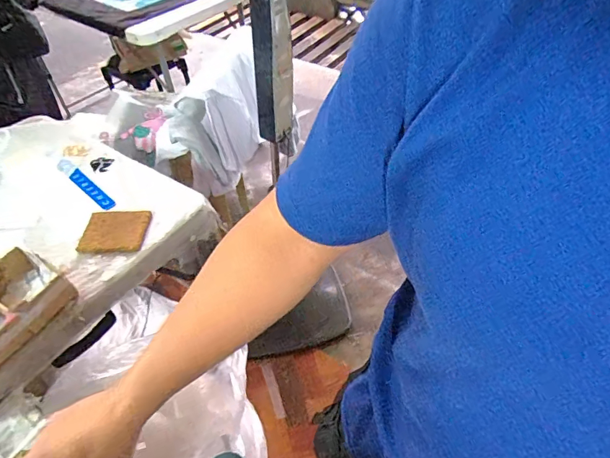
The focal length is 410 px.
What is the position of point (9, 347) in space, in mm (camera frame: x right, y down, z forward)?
(-419, 168, 585)

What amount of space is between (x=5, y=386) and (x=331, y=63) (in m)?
2.594

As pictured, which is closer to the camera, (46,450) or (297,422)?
(46,450)

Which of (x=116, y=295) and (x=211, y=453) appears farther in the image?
(x=211, y=453)

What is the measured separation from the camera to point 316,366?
4.372 feet

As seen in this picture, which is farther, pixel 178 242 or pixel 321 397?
pixel 321 397

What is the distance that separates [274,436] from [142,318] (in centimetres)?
51.9

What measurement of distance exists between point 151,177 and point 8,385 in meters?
0.440

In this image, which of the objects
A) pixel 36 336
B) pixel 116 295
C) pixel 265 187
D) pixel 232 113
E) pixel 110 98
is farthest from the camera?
pixel 110 98

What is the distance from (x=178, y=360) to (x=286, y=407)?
0.969 metres

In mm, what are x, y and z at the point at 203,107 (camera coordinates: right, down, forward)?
(-257, -307, 1040)

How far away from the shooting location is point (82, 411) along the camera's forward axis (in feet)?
1.215

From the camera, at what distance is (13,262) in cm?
66.3

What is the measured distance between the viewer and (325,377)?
1.325m

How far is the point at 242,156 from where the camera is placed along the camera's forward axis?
4.049 feet

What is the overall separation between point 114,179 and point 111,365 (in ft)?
1.316

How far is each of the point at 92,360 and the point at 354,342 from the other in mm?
817

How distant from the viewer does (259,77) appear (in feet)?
2.971

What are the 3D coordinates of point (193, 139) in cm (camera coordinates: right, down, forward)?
(-27.9, -22.2, 103.0)

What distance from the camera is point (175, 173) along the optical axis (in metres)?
1.168

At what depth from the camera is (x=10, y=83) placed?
46.61 inches

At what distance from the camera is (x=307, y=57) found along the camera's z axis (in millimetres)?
2757

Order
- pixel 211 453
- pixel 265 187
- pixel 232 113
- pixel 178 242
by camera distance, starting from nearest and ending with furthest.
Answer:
pixel 178 242 → pixel 211 453 → pixel 232 113 → pixel 265 187
